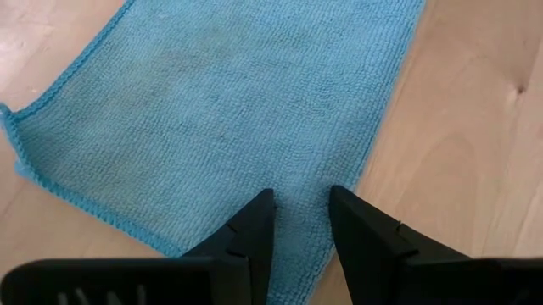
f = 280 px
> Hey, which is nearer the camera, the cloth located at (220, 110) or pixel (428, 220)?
pixel (428, 220)
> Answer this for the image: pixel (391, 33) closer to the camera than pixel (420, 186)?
no
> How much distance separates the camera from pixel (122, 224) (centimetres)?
10.8
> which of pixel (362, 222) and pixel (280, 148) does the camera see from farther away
pixel (280, 148)
